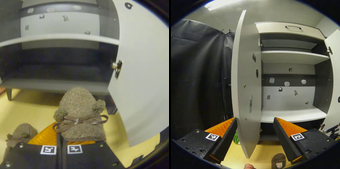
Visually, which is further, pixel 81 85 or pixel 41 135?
pixel 81 85

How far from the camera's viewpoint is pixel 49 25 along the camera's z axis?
1.223 feet

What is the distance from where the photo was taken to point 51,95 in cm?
41.2

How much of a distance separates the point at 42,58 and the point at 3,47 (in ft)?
0.95

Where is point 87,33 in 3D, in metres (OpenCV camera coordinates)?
(0.042, -0.340, 0.438)

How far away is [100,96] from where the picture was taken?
0.37m

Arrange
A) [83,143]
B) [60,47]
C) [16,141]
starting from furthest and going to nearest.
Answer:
[60,47], [16,141], [83,143]

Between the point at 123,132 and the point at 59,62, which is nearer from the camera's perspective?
the point at 123,132

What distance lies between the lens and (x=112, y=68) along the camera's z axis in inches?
12.60

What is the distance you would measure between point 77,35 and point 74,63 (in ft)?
1.09

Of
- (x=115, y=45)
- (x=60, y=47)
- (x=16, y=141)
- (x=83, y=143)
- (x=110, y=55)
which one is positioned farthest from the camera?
(x=60, y=47)

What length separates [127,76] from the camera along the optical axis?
20.8cm

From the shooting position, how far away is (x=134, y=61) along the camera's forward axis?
0.18 meters

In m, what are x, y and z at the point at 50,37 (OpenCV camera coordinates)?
(-0.089, -0.161, 0.209)

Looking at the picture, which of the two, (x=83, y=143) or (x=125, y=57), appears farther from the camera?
(x=125, y=57)

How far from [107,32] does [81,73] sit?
268 mm

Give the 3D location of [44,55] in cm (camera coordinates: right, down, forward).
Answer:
(-24.9, -22.2, 50.1)

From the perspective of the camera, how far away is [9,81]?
27.4 centimetres

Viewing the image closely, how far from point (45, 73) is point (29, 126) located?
27.8 cm

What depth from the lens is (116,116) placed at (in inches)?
13.92

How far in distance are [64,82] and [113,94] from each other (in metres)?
0.19

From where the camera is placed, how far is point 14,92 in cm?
37.6

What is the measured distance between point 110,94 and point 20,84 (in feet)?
1.13
